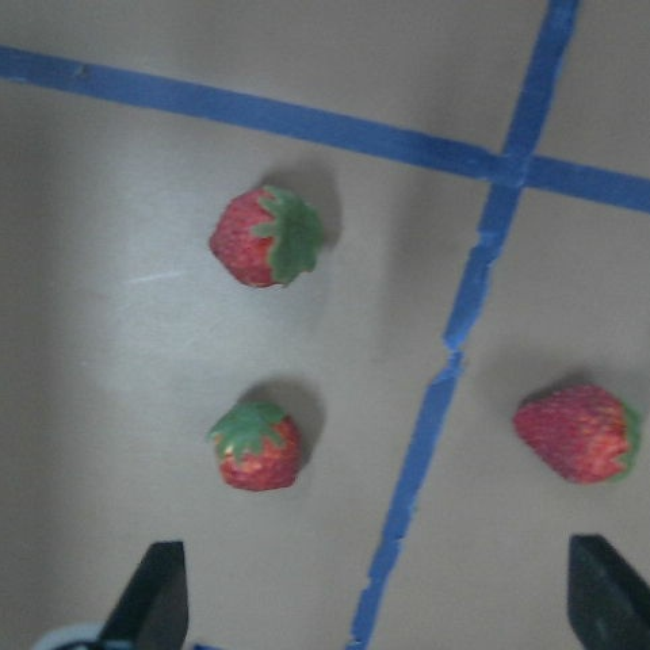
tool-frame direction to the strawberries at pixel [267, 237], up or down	up
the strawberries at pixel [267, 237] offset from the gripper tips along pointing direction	2.7 cm
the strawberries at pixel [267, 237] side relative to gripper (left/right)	left
